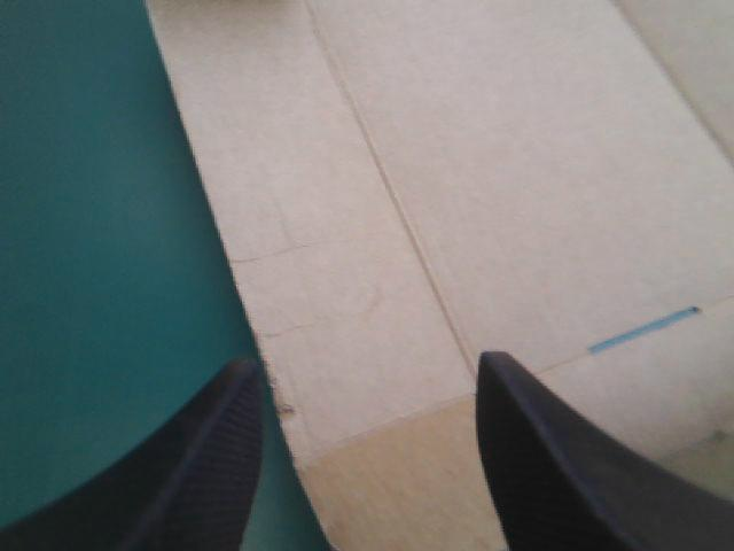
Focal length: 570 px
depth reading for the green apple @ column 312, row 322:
green apple not visible
the box @ column 459, row 171 depth value:
32.6 cm
